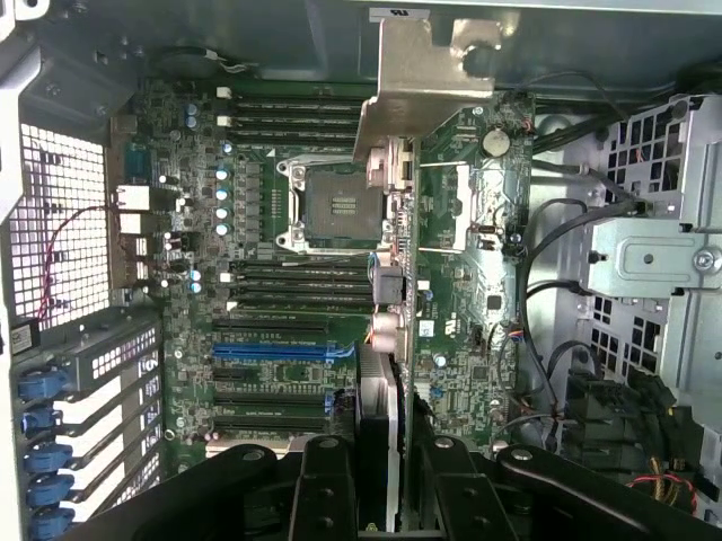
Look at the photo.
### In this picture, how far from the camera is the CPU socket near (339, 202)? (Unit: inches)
13.3 inches

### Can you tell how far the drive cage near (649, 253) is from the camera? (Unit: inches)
10.5 inches

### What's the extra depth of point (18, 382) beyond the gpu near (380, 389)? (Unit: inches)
3.7 inches

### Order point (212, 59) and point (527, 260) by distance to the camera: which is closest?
point (212, 59)

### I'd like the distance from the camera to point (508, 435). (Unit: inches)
14.3 inches

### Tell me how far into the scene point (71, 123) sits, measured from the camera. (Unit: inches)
10.2 inches

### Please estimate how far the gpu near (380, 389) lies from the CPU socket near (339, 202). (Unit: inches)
8.9 inches

